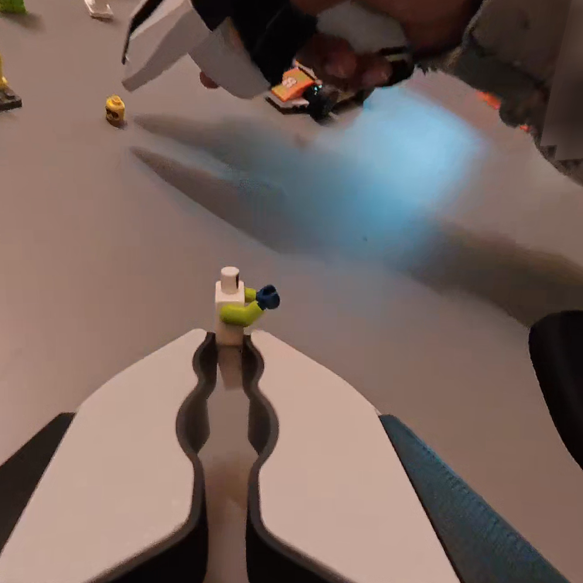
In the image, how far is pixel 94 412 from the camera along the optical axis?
0.09 m

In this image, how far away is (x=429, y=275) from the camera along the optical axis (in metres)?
0.31

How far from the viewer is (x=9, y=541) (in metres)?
0.06

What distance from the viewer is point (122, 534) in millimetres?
62

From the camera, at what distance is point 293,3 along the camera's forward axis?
225 mm

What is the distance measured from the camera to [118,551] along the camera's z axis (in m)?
0.06

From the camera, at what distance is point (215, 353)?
13.0 cm

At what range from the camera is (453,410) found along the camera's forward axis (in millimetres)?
240

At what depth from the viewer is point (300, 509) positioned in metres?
0.07
